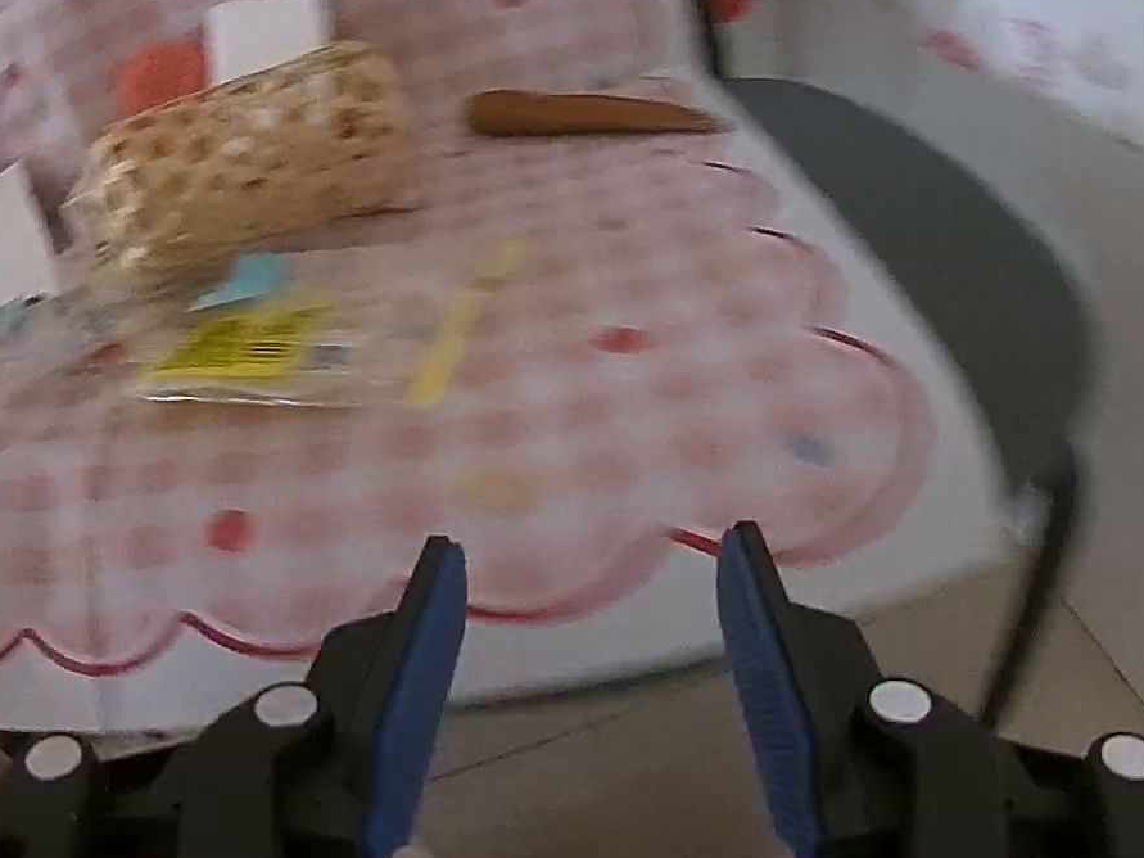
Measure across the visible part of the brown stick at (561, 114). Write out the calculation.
Actual span ~ 13.7 cm
Edge pixels: (465, 114), (706, 114)
Span in the image = 706 - 465 = 241 px
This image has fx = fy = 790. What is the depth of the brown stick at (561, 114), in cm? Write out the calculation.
Depth = focal length * actual span / span in the image = 790 * 13.7 / 241 = 44.9 cm
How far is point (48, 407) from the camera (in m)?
0.282
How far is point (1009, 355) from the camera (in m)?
0.247
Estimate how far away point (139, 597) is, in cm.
22.1
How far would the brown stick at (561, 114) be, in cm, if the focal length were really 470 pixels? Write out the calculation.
Depth = focal length * actual span / span in the image = 470 * 13.7 / 241 = 26.7 cm
